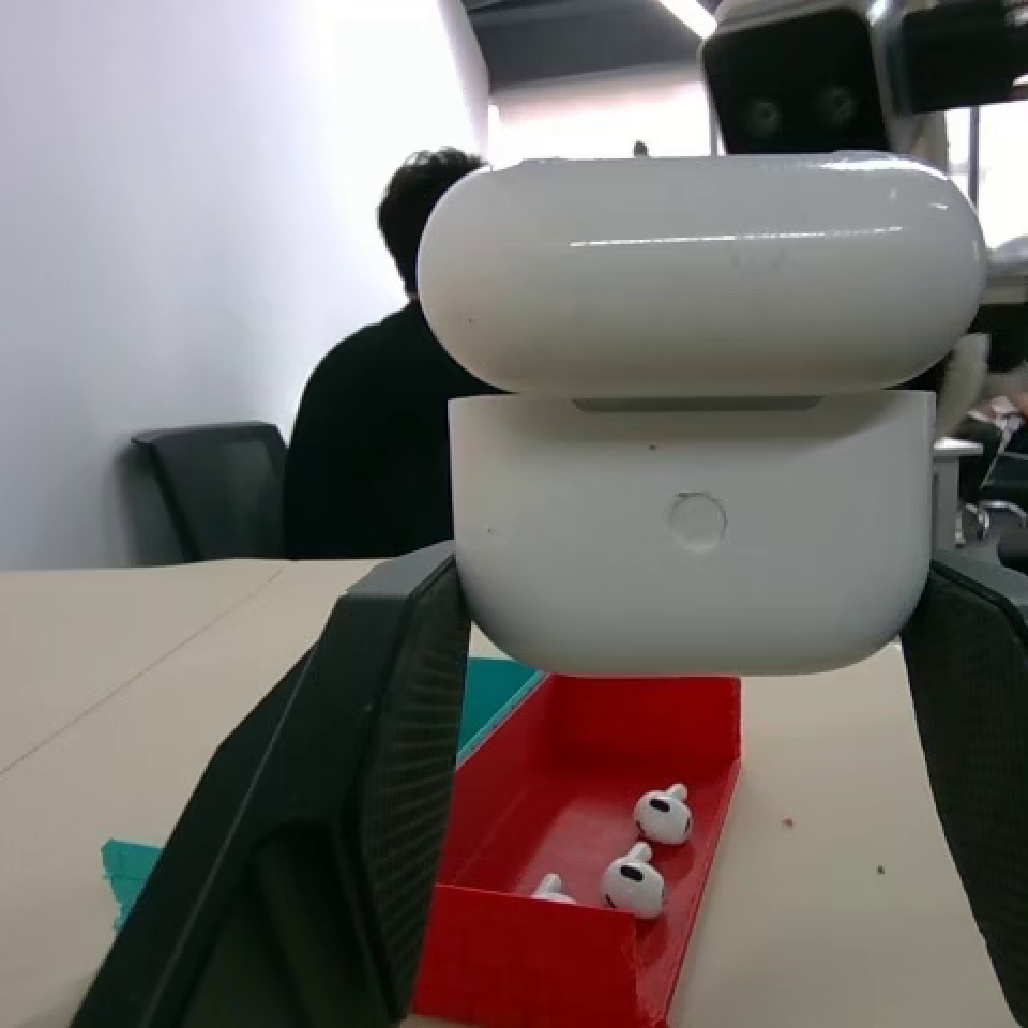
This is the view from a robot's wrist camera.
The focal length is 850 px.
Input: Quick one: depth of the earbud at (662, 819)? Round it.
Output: 0.30 meters
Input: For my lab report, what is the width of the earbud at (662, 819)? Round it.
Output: 0.02 meters
